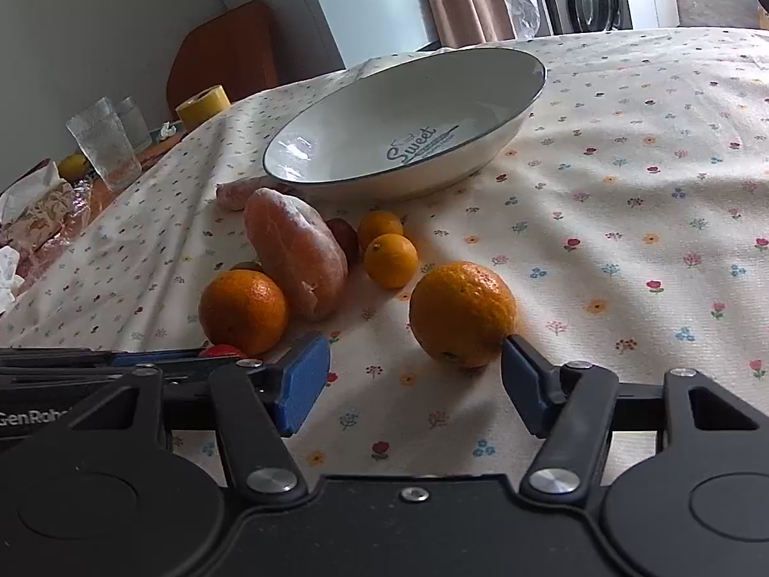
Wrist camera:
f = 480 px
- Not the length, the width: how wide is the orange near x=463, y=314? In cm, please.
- about 3.8cm
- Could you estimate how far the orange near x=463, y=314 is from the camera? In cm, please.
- about 16.0cm
